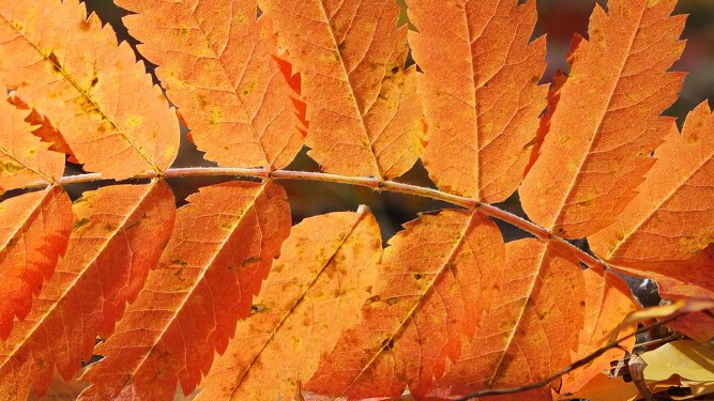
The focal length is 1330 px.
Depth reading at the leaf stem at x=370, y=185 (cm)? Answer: 20.1 centimetres
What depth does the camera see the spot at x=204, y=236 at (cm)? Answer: 19.6 centimetres
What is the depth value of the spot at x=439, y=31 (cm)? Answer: 19.3 centimetres
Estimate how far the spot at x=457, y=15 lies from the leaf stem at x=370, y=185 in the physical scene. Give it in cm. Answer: 2.9 centimetres
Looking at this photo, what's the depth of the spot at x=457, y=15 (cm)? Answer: 19.3 centimetres
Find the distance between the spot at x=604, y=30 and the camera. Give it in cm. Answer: 19.4 centimetres
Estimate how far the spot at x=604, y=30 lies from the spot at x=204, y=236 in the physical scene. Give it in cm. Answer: 6.6 centimetres
